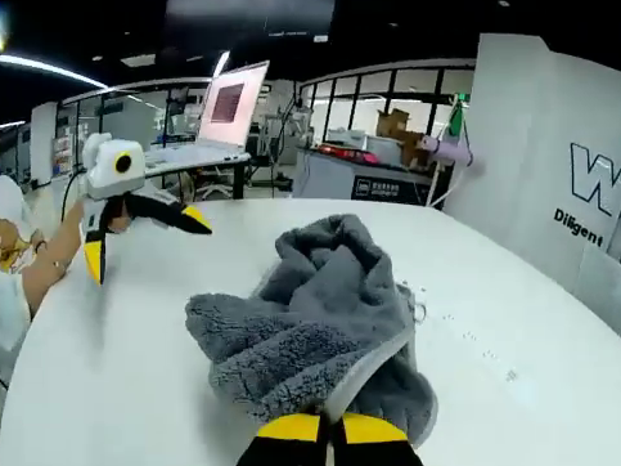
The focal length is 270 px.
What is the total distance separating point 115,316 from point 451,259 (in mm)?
405

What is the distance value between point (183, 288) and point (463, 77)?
326.7cm

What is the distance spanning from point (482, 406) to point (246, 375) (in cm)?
17.2

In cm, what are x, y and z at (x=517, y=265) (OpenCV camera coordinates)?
(32.9, 3.8, 33.8)

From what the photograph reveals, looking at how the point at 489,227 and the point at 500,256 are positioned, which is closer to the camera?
the point at 500,256

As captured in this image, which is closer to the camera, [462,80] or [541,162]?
[541,162]

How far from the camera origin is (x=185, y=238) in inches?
13.25

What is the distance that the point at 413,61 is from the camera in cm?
317.7

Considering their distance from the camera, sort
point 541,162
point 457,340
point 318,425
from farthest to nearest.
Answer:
point 541,162 → point 457,340 → point 318,425

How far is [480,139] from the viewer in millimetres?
2192

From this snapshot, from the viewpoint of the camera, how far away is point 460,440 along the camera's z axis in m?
0.116

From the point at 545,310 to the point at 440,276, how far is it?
6.38 inches

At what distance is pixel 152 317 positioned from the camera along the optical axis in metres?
0.205

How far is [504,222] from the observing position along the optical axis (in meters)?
2.045

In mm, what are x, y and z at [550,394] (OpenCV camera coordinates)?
(212, 131, 133)

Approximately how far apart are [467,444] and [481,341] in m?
0.109

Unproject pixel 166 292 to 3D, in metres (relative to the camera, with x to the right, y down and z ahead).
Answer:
(-0.144, 0.053, 0.237)

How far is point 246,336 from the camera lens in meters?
0.114

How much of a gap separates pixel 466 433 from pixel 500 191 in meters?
2.602

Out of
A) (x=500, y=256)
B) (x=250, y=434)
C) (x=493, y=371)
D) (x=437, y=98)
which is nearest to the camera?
(x=250, y=434)

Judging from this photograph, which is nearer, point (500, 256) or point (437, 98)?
point (500, 256)

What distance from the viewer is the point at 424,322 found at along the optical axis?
22.1cm

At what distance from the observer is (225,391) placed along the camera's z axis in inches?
3.99
